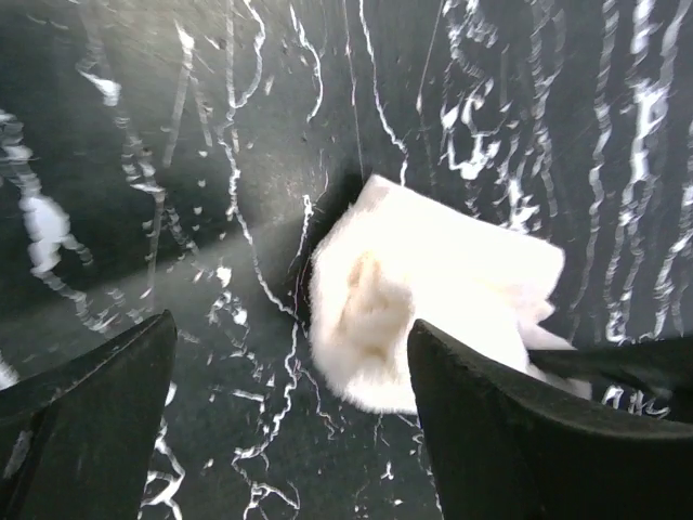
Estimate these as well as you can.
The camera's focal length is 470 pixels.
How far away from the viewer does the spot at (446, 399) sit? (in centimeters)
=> around 11.0 cm
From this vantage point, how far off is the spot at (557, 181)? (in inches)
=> around 10.8 in
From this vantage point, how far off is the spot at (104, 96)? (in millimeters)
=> around 146 mm
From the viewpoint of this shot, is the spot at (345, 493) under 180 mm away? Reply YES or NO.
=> NO
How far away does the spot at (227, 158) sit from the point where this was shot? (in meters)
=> around 0.175 m
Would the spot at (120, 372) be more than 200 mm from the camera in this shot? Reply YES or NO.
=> NO
